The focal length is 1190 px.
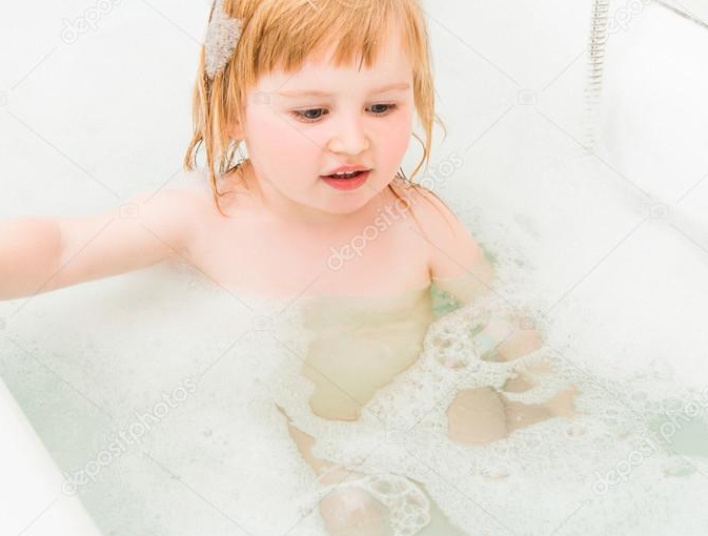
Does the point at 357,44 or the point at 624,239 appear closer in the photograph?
the point at 357,44

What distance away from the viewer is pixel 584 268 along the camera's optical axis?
3.94ft

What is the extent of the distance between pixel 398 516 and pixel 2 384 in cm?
38

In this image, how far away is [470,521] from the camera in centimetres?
100

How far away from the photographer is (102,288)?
1.16 m

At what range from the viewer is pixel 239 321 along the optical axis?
116 centimetres

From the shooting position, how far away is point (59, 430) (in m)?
1.05

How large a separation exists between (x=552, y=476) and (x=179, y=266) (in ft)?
1.34

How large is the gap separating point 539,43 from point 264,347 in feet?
1.45

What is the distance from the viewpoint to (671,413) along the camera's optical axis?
1080 millimetres

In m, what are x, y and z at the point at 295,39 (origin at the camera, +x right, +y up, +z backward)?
(-0.05, 0.19, -0.99)

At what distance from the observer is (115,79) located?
4.77 feet

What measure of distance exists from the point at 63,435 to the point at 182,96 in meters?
0.54

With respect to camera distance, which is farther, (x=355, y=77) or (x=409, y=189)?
(x=409, y=189)

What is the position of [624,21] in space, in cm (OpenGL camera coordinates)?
(27, 25, -120)

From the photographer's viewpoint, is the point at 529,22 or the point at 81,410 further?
the point at 529,22

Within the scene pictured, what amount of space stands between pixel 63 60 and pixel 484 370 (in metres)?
0.67

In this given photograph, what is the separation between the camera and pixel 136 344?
44.6 inches

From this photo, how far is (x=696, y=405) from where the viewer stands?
1.08 m

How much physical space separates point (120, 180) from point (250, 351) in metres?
0.34

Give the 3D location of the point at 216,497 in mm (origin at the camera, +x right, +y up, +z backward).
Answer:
(-117, -195, -1005)
